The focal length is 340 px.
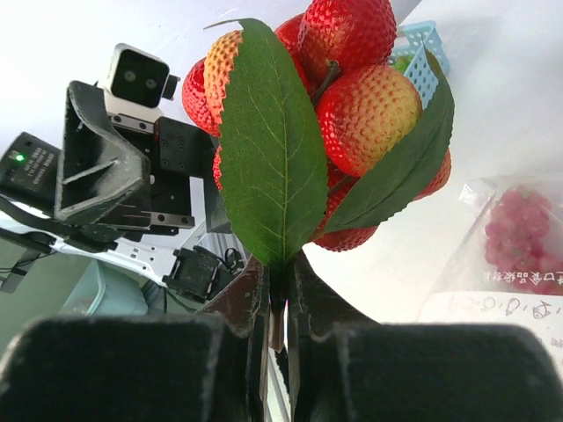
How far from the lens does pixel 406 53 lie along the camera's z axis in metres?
0.59

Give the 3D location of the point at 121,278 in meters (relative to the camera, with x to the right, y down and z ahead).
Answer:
(-0.437, 0.181, 0.919)

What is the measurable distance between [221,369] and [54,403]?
0.046 feet

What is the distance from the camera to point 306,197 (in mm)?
109

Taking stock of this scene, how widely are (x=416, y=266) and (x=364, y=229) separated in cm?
33.7

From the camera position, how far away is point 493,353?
0.104 feet

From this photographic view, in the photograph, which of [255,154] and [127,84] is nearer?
[255,154]

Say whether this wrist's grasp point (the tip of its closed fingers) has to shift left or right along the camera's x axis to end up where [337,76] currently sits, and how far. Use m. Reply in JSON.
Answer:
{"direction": "right", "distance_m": 0.021}

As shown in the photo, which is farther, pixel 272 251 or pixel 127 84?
pixel 127 84

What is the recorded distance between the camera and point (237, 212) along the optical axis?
10.7 centimetres

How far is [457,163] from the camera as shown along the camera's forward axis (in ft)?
1.53

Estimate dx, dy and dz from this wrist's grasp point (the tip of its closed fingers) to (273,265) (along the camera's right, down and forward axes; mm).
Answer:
(-2, 1, -39)

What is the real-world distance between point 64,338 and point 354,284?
0.49 metres

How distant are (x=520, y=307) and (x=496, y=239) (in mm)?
141

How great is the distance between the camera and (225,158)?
0.10 m

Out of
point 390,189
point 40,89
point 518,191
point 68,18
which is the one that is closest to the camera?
point 390,189

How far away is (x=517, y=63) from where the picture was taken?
47.5 centimetres

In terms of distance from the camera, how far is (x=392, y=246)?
47.9 cm

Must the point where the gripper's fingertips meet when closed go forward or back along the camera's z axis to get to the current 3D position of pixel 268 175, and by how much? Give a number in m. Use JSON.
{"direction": "back", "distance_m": 0.044}

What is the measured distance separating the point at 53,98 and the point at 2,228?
0.30 meters

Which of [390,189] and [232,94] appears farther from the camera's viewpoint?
[390,189]

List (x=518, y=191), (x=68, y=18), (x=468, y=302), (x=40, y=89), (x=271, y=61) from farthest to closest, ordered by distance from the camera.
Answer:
1. (x=40, y=89)
2. (x=68, y=18)
3. (x=518, y=191)
4. (x=468, y=302)
5. (x=271, y=61)

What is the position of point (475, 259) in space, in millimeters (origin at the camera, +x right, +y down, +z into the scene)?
(214, 55, 383)

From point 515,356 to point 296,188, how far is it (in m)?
0.08

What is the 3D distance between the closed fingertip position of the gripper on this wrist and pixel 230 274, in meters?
0.53

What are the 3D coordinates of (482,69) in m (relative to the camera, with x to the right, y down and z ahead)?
(0.298, -0.212, 0.512)

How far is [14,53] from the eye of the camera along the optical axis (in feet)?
2.00
